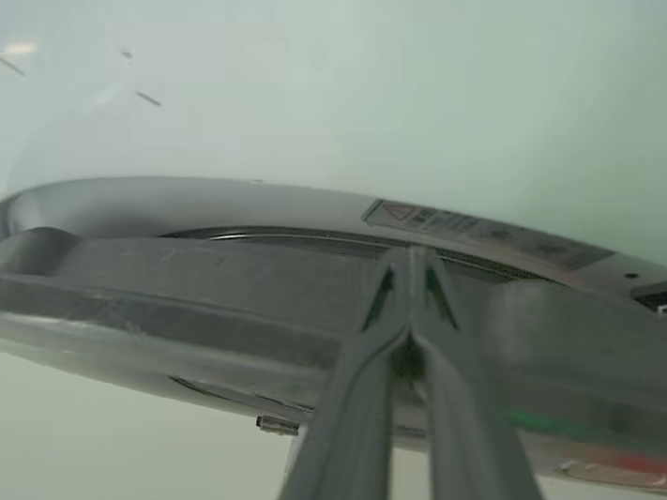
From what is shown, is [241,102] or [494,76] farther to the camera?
[241,102]

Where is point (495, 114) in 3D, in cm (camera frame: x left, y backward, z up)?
(-3.3, -9.0, 2.8)

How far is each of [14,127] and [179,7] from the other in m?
0.085

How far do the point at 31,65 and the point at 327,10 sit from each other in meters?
0.078

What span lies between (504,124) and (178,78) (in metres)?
0.072

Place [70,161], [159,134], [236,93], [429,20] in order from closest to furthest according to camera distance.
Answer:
[429,20], [236,93], [159,134], [70,161]

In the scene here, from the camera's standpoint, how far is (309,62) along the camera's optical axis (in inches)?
3.62

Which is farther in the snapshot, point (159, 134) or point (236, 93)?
point (159, 134)

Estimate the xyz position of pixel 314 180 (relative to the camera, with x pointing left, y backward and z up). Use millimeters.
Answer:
(5, -126, 19)

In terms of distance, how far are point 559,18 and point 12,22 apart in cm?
11.1

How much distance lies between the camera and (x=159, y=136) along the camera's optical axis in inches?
5.06

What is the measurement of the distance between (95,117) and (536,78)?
0.110 metres

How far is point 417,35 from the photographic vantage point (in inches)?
3.13

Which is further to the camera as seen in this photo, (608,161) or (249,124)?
(249,124)

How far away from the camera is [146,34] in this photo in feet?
0.320

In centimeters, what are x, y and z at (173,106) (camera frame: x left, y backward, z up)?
(3.8, -11.6, 3.4)

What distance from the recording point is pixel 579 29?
6.9 centimetres

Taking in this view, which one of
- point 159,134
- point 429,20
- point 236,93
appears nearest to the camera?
point 429,20

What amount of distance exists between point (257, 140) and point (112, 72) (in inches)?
1.36

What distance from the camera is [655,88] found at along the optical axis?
75 mm

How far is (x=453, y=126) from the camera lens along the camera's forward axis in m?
0.096

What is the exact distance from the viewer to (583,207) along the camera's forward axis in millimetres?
111

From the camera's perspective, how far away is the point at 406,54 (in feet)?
0.275
